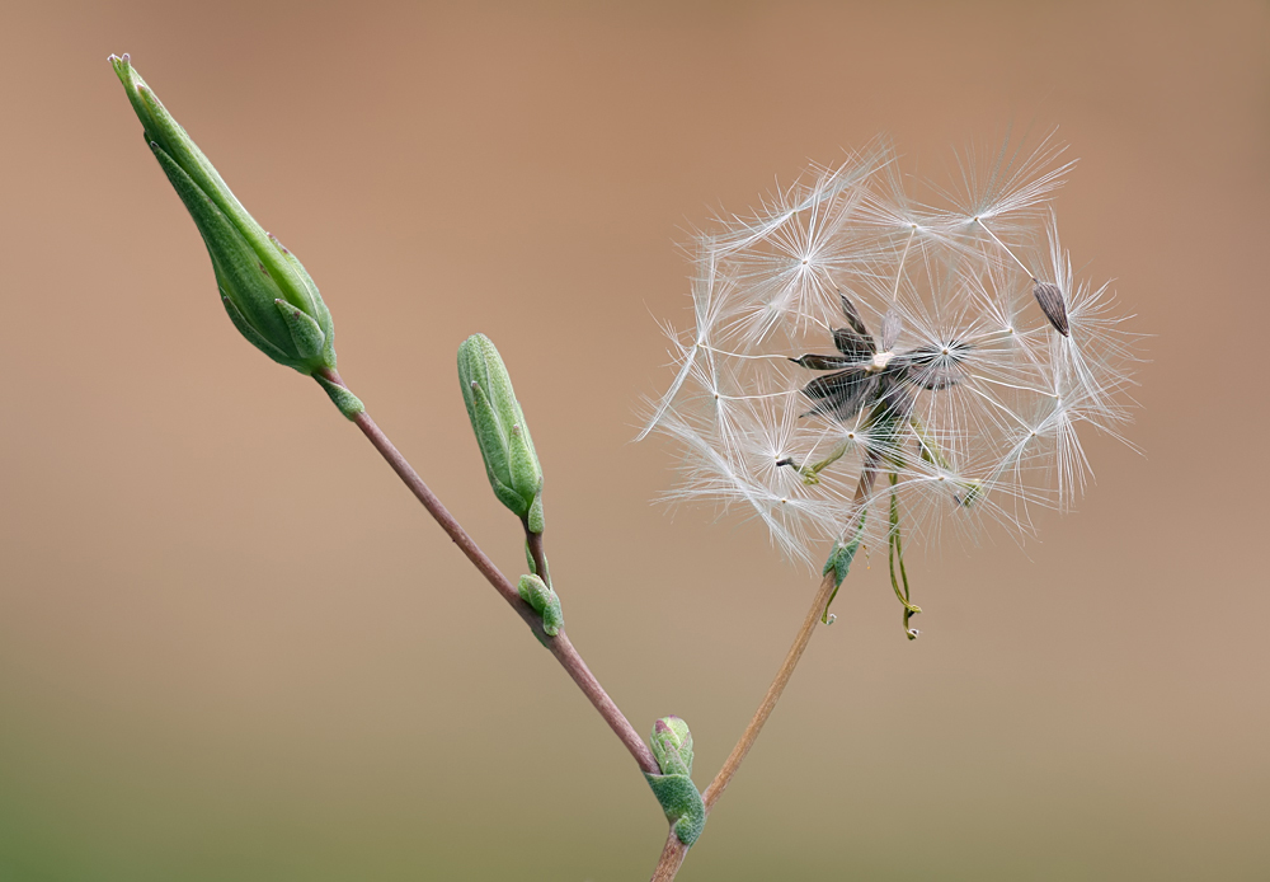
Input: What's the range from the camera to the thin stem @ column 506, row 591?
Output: 5.9 cm
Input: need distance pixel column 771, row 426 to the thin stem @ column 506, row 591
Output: 1.6 cm
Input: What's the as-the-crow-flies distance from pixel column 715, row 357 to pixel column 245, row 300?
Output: 2.3 cm
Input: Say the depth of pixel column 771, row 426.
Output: 6.9 cm
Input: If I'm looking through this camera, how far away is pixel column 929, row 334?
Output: 6.4 cm
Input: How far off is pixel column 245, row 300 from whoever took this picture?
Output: 5.8 cm
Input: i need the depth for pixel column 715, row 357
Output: 7.1 cm
